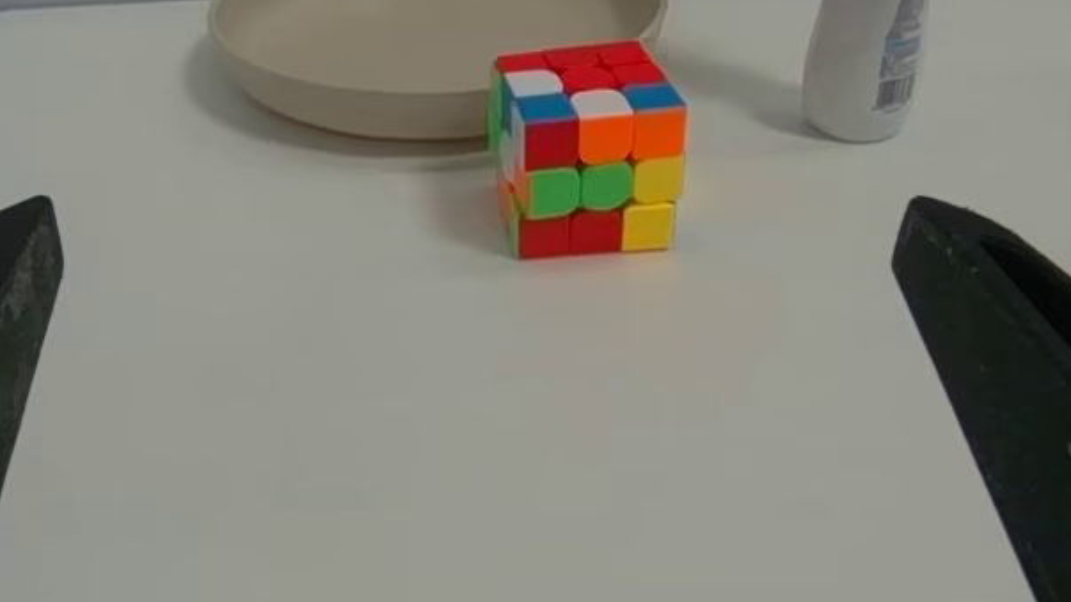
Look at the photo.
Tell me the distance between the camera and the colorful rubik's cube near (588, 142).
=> ~15.0 inches
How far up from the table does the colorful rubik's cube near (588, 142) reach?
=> ~2.3 inches
